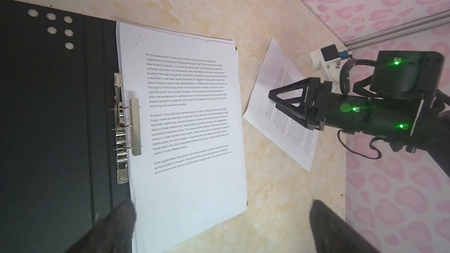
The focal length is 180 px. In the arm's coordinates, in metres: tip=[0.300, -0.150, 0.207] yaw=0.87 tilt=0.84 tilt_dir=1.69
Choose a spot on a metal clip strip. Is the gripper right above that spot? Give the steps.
Metal clip strip: at (121, 125)
Spot straight below the gripper: (132, 160)
Offset right in the picture ~ -0.015 m
Offset up in the picture ~ 0.043 m
Picture right, in the arm's axes = (cos(yaw), sin(yaw)) = (cos(0.87), sin(0.87)) = (0.645, 0.764)
Picture up, in the arm's axes = (-sin(yaw), cos(yaw)) = (-0.764, 0.645)
Move = offset right * picture right + offset up * picture up = -0.015 * (0.645, 0.764) + 0.043 * (-0.764, 0.645) = (-0.043, 0.016) m
Goal = tip + move = (0.300, -0.150) + (-0.043, 0.016) = (0.257, -0.134) m
Length of the move = sqrt((-0.043)**2 + 0.016**2) = 0.046 m
Lined up (within 0.02 m)? 0.046 >= 0.02, so no
